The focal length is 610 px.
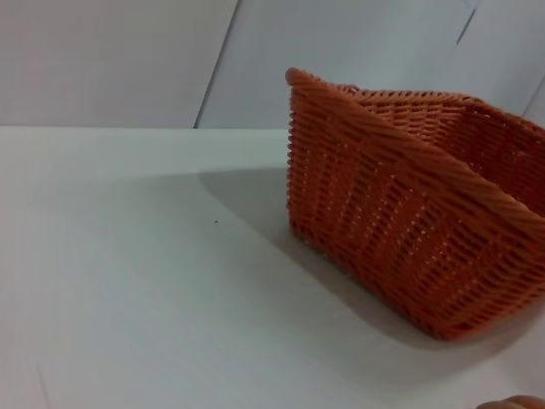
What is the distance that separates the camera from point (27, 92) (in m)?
0.417

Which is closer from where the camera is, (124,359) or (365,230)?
(124,359)

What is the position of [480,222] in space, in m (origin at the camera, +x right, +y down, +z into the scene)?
(0.103, 0.009, 0.312)

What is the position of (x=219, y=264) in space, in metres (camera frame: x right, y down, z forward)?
(-0.031, 0.035, 0.360)

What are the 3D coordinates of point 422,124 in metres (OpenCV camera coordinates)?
(0.135, -0.072, 0.565)

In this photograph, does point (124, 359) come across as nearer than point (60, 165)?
Yes

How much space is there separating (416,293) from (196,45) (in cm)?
27.1

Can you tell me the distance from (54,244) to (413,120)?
348 millimetres

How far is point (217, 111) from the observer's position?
56.2 centimetres

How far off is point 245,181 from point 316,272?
125 mm

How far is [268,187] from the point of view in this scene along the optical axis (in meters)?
0.498

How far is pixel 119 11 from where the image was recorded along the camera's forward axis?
0.433m

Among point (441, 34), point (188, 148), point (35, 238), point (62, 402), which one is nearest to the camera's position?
point (62, 402)

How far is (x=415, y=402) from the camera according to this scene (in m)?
0.312

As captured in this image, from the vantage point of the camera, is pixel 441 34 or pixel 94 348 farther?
pixel 441 34

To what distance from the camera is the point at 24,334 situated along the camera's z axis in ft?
0.825

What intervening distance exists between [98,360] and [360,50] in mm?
499

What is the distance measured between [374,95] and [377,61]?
0.215m

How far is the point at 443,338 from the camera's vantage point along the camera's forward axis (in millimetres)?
369

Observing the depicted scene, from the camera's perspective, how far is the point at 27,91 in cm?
41.6

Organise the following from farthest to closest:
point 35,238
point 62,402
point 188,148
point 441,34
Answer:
point 441,34, point 188,148, point 35,238, point 62,402

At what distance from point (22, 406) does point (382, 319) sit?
219 mm

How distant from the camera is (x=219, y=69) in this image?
533 millimetres
